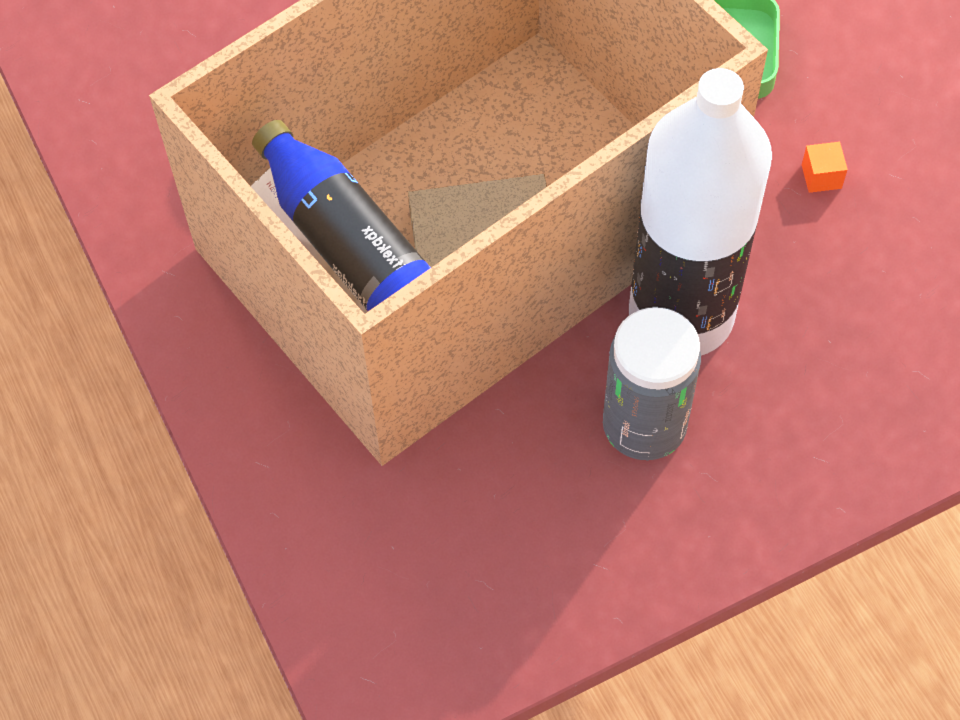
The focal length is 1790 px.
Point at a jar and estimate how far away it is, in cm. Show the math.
Position in the image: (651, 383)
Endpoints: (607, 375), (694, 392)
Span in pixels = sqrt((694 - 607)**2 + (392 - 375)**2) = 89 px
Actual span ~ 6.6 cm
Distance = focal length * actual span / span in pixels = 1790 * 6.6 / 89 = 132.7 cm
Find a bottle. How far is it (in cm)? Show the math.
Position in the image: (338, 217)
Endpoints: (303, 233), (360, 185)
Span in pixels = sqrt((360 - 303)**2 + (233 - 185)**2) = 75 px
Actual span ~ 5.6 cm
Distance = focal length * actual span / span in pixels = 1790 * 5.6 / 75 = 133.7 cm
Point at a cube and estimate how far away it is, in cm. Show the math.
Position in the image: (824, 167)
Endpoints: (821, 144), (827, 189)
Span in pixels = sqrt((827 - 821)**2 + (189 - 144)**2) = 45 px
Actual span ~ 3.8 cm
Distance = focal length * actual span / span in pixels = 1790 * 3.8 / 45 = 151.2 cm
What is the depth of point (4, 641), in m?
2.271
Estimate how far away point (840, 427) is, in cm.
142.8
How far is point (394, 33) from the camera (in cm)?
145.5
